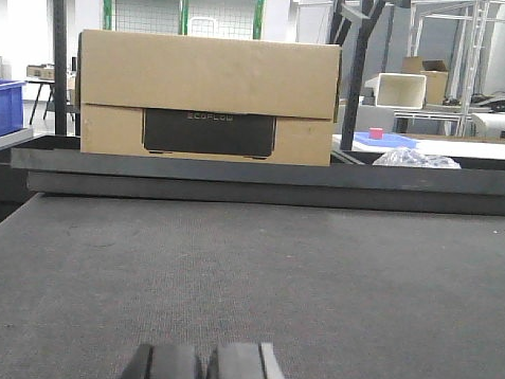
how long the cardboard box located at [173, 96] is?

45.2 centimeters

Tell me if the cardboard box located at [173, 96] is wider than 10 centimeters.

yes

